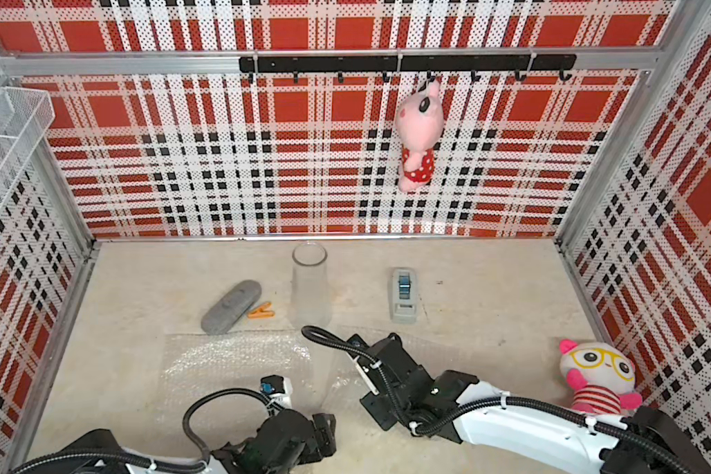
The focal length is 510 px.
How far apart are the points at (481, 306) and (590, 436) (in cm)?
63.8
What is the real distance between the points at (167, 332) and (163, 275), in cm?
17.7
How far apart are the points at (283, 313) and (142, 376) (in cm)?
31.6
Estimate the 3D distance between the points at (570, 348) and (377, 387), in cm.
49.8
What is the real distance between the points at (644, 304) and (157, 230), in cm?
108.7
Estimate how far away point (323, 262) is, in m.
0.93
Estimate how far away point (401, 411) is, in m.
0.66
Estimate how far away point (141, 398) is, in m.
0.97
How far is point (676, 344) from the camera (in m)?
0.91
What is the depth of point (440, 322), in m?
1.09
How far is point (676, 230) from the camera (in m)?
0.91
